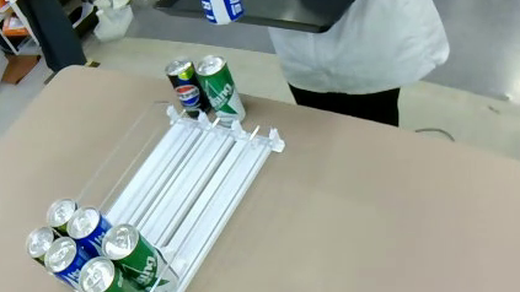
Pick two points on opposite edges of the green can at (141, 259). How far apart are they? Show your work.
Physical size ≈ 5.0 cm
Opposite edges: (127, 274), (154, 247)
Size in pixels = √((154 - 127)² + (274 - 247)²) = 38 px
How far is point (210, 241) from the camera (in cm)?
66.9
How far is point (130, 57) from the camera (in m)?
2.75
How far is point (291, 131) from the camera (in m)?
0.76
